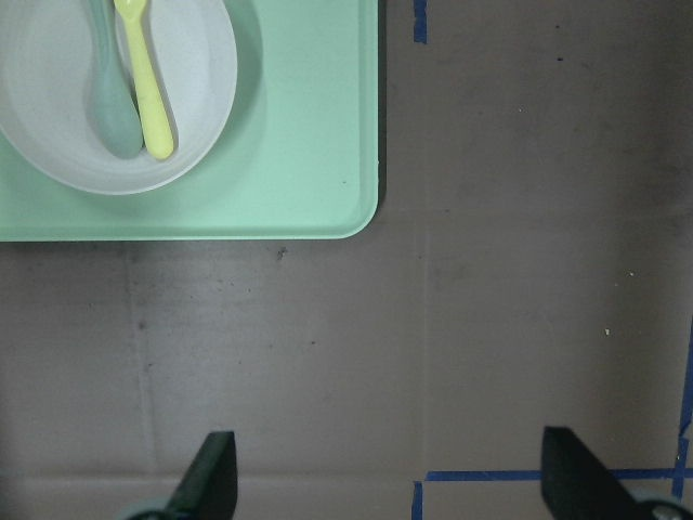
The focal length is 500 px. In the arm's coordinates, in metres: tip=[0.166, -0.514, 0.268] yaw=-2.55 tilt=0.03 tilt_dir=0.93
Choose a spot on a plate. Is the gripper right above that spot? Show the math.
Plate: pixel (47, 43)
Where the gripper would land: (371, 290)
Offset right in the image ≈ -0.251 m
Offset up in the image ≈ 0.204 m
Image right, in the arm's axes = (cos(yaw), sin(yaw)) = (cos(-2.55), sin(-2.55)) = (-0.830, -0.558)
Image up, in the arm's axes = (-sin(yaw), cos(yaw)) = (0.558, -0.830)
Move = offset right × image right + offset up × image up = -0.251 × (-0.830, -0.558) + 0.204 × (0.558, -0.830) = (0.322, -0.029) m
Target = tip + move = (0.166, -0.514) + (0.322, -0.029) = (0.488, -0.543) m
Distance to move = √(0.322² + (-0.029)²) = 0.323 m
Lined up (within 0.02 m)? 0.323 ≥ 0.02, so no
